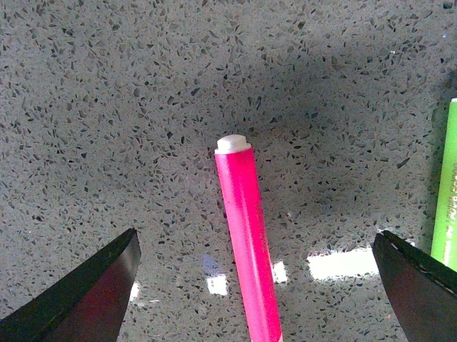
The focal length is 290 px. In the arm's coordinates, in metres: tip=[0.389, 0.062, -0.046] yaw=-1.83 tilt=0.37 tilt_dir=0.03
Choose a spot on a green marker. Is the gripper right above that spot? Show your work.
Green marker: at (445, 234)
Going straight down, the gripper lands at: (252, 222)
Gap right in the picture ≈ 0.078 m
Gap up in the picture ≈ -0.003 m
Picture right, in the arm's axes = (cos(yaw), sin(yaw)) = (cos(-1.83), sin(-1.83)) = (-0.256, -0.967)
Picture up, in the arm's axes = (-sin(yaw), cos(yaw)) = (0.967, -0.256)
Move = gap right × picture right + gap up × picture up = 0.078 × (-0.256, -0.967) + (-0.003) × (0.967, -0.256) = (-0.023, -0.075) m
New position = tip + move = (0.389, 0.062) + (-0.023, -0.075) = (0.366, -0.013) m
Distance to move = √((-0.023)² + (-0.075)²) = 0.078 m
Lined up (within 0.02 m)? 0.078 ≥ 0.02, so no
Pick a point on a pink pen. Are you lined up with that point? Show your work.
Pink pen: at (235, 162)
Going straight down, the gripper lands at: (252, 222)
Gap right in the picture ≈ -0.007 m
Gap up in the picture ≈ 0.025 m
Picture right, in the arm's axes = (cos(yaw), sin(yaw)) = (cos(-1.83), sin(-1.83)) = (-0.256, -0.967)
Picture up, in the arm's axes = (-sin(yaw), cos(yaw)) = (0.967, -0.256)
Move = gap right × picture right + gap up × picture up = -0.007 × (-0.256, -0.967) + 0.025 × (0.967, -0.256) = (0.026, 0.000) m
New position = tip + move = (0.389, 0.062) + (0.026, 0.000) = (0.415, 0.062) m
Distance to move = √(0.026² + 0.000²) = 0.026 m
Lined up (within 0.02 m)? 0.026 ≥ 0.02, so no
